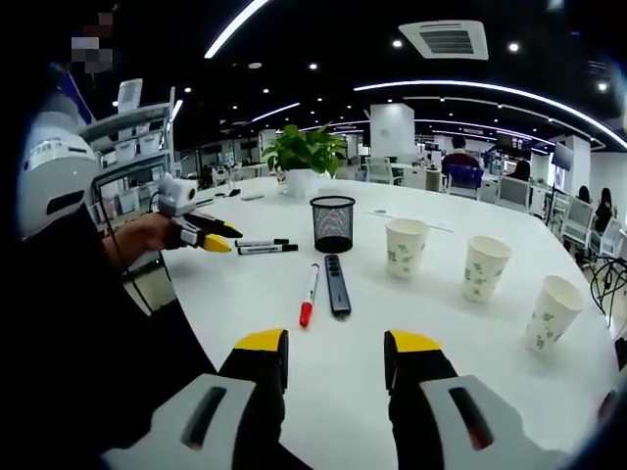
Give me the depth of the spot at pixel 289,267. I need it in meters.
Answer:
0.366 m
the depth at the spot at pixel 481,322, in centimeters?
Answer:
20.7 cm
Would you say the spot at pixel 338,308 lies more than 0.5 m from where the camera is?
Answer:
no
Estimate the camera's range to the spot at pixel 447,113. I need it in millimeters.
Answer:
4724 mm
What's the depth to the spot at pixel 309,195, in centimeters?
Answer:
90.7 cm
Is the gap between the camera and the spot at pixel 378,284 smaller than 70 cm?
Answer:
yes
